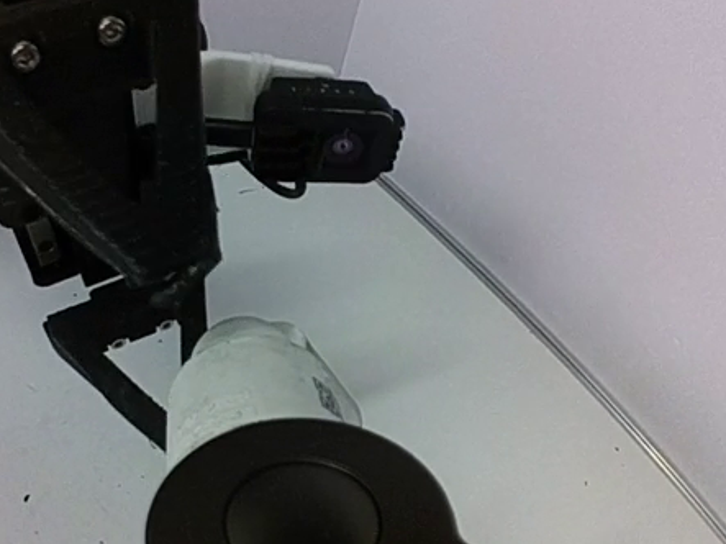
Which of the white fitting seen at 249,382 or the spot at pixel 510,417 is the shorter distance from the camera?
white fitting seen at 249,382
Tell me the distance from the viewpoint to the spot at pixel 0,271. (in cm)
45.2
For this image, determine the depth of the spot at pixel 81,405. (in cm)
38.1
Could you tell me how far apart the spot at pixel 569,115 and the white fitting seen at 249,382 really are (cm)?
57.4
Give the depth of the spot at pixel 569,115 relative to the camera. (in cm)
57.9
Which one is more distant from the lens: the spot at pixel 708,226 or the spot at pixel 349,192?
spot at pixel 349,192
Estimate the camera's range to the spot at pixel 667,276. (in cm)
52.3
